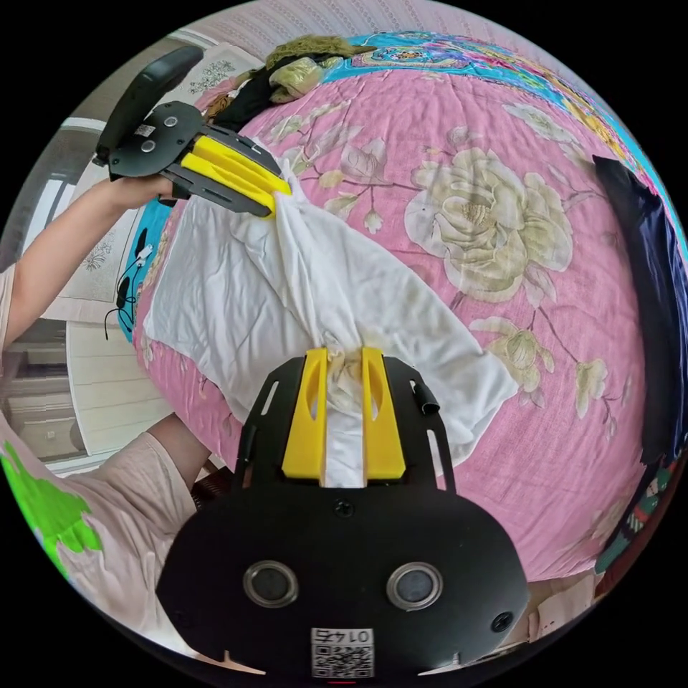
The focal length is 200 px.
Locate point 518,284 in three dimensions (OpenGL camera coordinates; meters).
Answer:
(0.157, 0.060, -0.134)

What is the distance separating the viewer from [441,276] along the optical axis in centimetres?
16.5

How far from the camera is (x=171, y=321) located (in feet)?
1.056

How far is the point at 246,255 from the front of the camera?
245 millimetres

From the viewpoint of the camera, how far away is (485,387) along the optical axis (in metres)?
0.136

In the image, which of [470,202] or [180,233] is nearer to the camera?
[470,202]

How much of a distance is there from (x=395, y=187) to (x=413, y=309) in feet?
0.500

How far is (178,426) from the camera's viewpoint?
16.21 inches

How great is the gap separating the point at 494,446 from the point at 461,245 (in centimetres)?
19.0

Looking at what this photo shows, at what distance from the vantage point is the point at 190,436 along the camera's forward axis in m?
0.424

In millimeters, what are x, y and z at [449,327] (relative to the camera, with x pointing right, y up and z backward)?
(88, 20, -154)

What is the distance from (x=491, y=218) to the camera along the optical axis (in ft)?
0.464

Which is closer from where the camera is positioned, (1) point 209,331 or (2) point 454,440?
(2) point 454,440

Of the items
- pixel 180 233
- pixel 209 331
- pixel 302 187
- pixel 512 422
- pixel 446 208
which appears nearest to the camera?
pixel 512 422

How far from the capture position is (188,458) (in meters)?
0.404

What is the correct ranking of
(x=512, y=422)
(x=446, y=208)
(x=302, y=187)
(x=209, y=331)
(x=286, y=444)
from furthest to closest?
(x=209, y=331) > (x=302, y=187) > (x=446, y=208) > (x=512, y=422) > (x=286, y=444)

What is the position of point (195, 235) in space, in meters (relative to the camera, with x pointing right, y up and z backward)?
(-0.311, 0.241, -0.308)

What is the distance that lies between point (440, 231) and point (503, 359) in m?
0.135

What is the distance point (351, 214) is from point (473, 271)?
5.77 inches

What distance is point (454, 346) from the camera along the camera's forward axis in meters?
0.152

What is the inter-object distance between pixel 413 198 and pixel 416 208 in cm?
1.5

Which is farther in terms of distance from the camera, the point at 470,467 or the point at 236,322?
the point at 236,322

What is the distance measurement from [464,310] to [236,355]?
0.884 feet
